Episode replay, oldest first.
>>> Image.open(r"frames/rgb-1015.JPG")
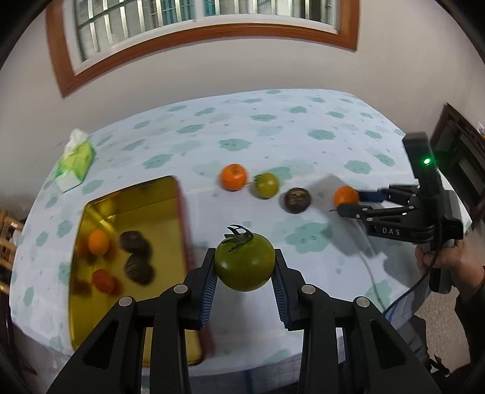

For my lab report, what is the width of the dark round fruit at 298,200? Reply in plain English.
Measured across, the dark round fruit at 298,200 comes to 1.5 in.

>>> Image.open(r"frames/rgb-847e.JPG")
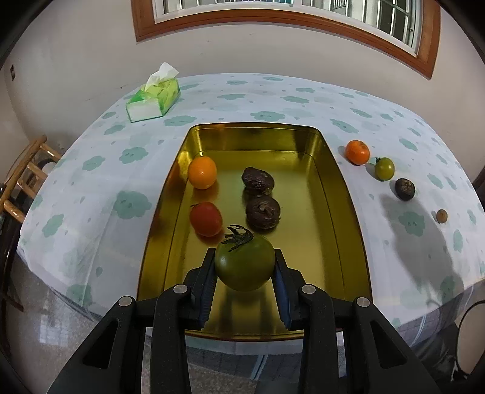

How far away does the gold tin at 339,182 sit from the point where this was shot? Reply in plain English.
Along the camera's viewing axis, the gold tin at 339,182 is 6.8 in out.

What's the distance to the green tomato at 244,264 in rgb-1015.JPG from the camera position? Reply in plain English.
The camera sees the green tomato at 244,264 in rgb-1015.JPG at a depth of 3.8 in.

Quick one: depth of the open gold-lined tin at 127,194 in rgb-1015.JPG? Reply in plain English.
The camera sees the open gold-lined tin at 127,194 in rgb-1015.JPG at a depth of 9.6 in.

